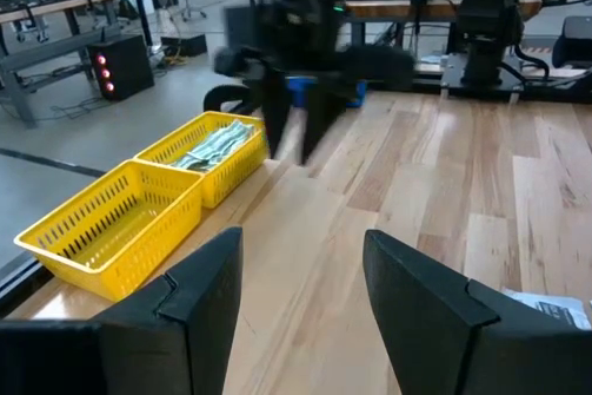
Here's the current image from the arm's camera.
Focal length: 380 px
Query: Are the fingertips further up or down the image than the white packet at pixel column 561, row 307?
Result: up
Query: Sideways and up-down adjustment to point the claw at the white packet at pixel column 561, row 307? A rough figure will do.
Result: 215 millimetres right, then 134 millimetres down
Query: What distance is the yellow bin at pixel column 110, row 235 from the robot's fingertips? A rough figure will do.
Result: 368 millimetres
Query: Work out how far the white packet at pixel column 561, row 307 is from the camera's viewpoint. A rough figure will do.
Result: 295 millimetres
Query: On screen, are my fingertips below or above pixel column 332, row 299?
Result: above
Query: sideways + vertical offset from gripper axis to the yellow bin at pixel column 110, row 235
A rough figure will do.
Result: 192 millimetres left, then 139 millimetres down
